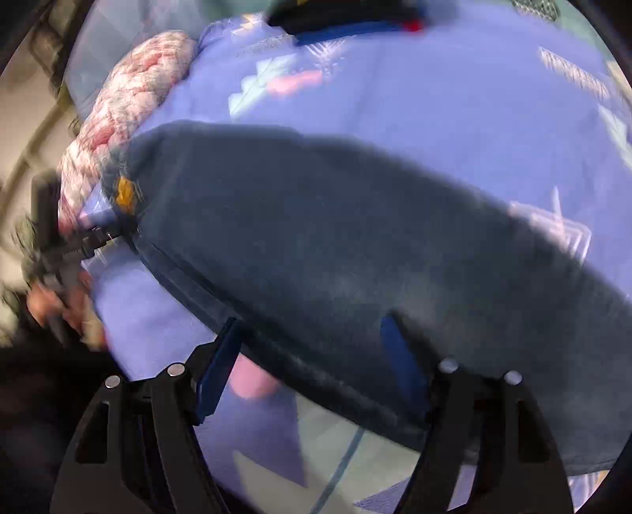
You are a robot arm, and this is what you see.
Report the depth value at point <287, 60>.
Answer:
~328 millimeters
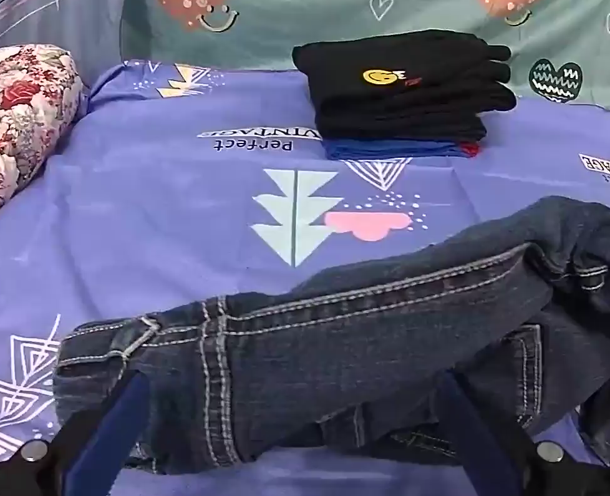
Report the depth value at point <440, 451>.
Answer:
~175 millimeters
